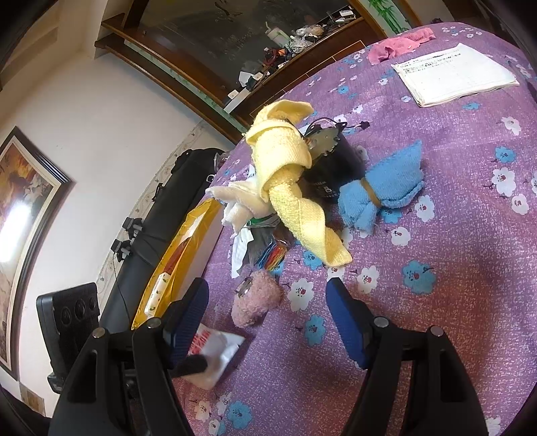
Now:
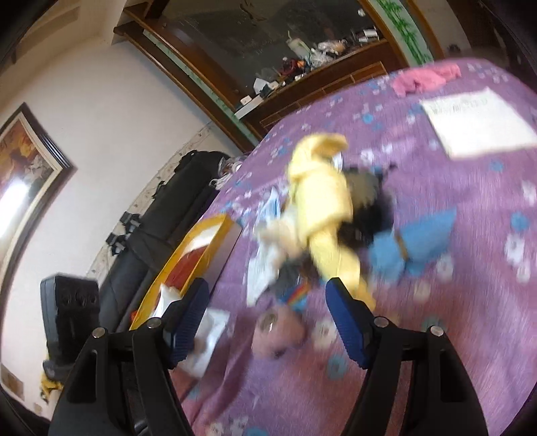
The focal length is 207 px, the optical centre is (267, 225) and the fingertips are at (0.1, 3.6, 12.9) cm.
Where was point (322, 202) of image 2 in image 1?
[275, 154]
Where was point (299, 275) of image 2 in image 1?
[272, 237]
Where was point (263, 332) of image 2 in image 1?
[241, 297]
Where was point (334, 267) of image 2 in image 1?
[296, 217]
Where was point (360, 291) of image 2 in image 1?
[328, 242]
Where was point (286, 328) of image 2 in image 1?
[261, 291]
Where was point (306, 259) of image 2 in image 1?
[279, 221]
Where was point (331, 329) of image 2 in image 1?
[308, 289]
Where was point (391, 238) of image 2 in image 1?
[357, 185]
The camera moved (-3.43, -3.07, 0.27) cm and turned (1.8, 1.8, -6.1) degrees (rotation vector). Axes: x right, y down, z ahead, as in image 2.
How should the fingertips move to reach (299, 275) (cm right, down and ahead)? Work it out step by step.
Same point in image 1: (272, 237)
Lens distortion: small
Without the rotation = (272, 237) rotated by (-1.8, -1.8, 6.1) degrees = (264, 244)
Shift in x = 264 − 299 = -35 px
Pixels from centre = 264 − 267 = -3 px
Depth = (focal length × move right − pixels from centre × move ahead) / shift = (207 × (-3.43) − (-3) × 0.27) / (-35) = (-710.01 − (-0.81)) / (-35) = -709.2 / (-35) = 20.3 cm
Right of the camera = (x − centre x) × depth / focal length = (299 − 267) × 20.3 / 207 = 3.1 cm
Down from the camera = (y − centre y) × depth / focal length = (275 − 225) × 20.3 / 207 = 4.9 cm
Offset = (right, down, depth) − fingertips = (3.1, 4.9, 20.3) − (0.1, 3.6, 12.9) = (3.0, 1.3, 7.4) cm
Between the fingers? no
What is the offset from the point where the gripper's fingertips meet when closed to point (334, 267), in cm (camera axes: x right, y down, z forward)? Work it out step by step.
Same point in image 1: (296, 217)
Lens distortion: too large to triangulate
Depth ≈ 14.7 cm
Right of the camera ≈ 5.0 cm
Down from the camera ≈ 3.1 cm
Offset = (right, down, depth) − fingertips = (5.0, 3.1, 14.7) − (0.1, 3.6, 12.9) = (4.9, -0.5, 1.8) cm
Between the fingers? no
